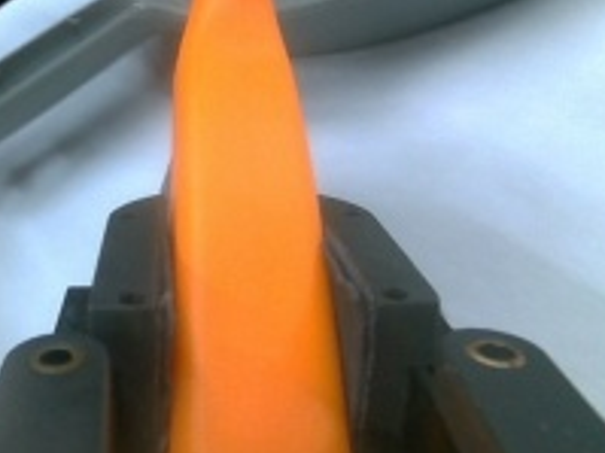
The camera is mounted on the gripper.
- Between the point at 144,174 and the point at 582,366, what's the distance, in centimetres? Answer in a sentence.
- A straight line from the point at 144,174 to the point at 582,366 would be 13.4 cm long.
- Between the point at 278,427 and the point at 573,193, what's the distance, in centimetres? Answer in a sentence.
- A straight line from the point at 278,427 to the point at 573,193 would be 10.5 cm long.
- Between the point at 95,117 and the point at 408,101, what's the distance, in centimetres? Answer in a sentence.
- A straight line from the point at 95,117 to the point at 408,101 would be 11.8 cm long.
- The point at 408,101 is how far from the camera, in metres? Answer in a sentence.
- The camera is separated from the point at 408,101 by 0.192 m.
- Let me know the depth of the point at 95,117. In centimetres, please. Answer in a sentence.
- From the viewpoint of this photo, the point at 95,117 is 24.2 cm away.
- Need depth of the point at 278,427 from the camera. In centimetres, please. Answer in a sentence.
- The z-distance from the camera to the point at 278,427 is 7.6 cm.
